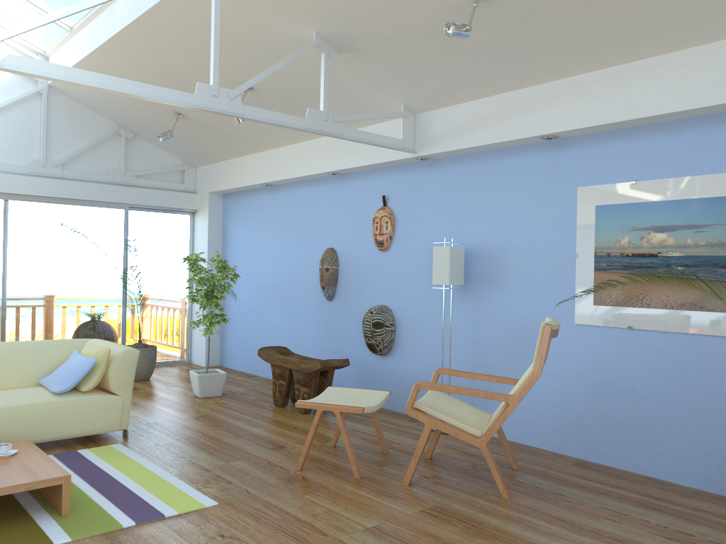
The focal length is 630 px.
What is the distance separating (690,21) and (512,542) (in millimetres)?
2858

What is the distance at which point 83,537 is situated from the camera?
2.85 metres

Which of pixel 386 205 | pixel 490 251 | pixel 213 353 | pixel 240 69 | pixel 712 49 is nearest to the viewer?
pixel 712 49

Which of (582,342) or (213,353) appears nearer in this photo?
(582,342)

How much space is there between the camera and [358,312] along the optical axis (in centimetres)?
601

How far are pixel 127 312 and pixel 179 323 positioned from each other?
2.27 feet

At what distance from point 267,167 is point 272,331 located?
1841 mm

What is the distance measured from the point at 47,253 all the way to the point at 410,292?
13.9 ft

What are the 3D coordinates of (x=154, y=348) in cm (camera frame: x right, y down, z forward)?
(-228, 83, 689)

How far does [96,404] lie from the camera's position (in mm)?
4348

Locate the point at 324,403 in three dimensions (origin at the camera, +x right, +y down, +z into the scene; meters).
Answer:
(-0.24, 0.81, 3.87)

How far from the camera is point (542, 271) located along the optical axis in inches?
178

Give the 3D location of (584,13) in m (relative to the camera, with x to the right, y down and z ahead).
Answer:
(1.26, -1.47, 3.57)

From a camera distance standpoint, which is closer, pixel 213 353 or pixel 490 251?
pixel 490 251

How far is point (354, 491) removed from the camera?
3538 mm

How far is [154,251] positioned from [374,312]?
3.58 metres

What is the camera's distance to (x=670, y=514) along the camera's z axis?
3.29 metres

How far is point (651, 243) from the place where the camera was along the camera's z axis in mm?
3915

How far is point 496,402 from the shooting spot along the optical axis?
15.7 feet

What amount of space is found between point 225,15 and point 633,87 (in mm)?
2902

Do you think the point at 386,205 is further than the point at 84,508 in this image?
Yes

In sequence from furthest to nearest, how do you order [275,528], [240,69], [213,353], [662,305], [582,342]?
[213,353], [240,69], [582,342], [662,305], [275,528]

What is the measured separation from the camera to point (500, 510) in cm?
330
